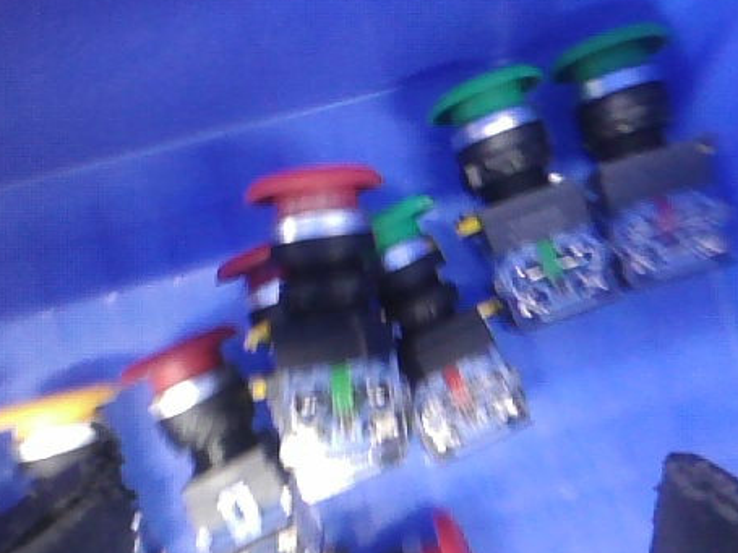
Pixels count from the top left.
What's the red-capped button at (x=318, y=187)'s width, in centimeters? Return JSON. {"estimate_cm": 1.2}
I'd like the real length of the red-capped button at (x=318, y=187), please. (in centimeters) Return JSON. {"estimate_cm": 3.6}
